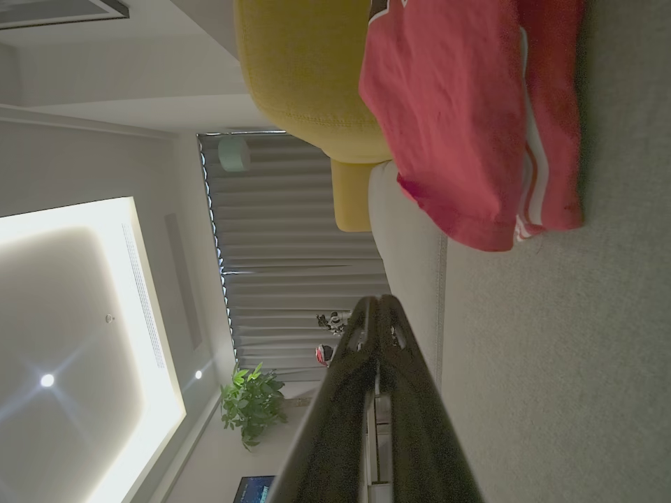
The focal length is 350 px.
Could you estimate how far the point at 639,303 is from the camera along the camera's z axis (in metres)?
0.128

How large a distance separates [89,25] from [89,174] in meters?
1.335

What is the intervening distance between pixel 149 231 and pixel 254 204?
106.5 centimetres

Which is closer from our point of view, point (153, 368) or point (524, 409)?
point (524, 409)

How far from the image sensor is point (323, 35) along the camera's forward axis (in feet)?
1.709

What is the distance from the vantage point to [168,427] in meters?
3.444

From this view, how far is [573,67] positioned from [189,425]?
4.469 metres

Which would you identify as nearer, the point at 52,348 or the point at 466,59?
the point at 466,59

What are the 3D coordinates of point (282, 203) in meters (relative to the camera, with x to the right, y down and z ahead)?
(-0.580, -0.522, 3.963)

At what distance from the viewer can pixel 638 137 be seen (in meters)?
0.128

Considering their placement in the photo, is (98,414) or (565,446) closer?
(565,446)

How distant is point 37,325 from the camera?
2.343m

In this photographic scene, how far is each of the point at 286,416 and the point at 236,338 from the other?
4.003 feet

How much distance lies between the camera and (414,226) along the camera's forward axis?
78.0 cm

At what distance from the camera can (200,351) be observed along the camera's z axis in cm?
428.3

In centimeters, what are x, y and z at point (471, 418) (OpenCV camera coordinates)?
(13.4, 16.6, 31.6)

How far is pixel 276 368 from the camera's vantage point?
444.8cm

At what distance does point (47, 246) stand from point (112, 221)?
65.1cm

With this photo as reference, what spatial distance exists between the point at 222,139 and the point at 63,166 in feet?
4.296

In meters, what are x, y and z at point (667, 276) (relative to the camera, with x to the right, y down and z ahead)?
(0.127, 0.009, 0.115)

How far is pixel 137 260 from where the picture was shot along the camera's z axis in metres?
3.223

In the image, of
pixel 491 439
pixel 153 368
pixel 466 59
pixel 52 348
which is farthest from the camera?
pixel 153 368

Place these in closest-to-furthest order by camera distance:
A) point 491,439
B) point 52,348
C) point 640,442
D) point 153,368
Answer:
point 640,442 → point 491,439 → point 52,348 → point 153,368
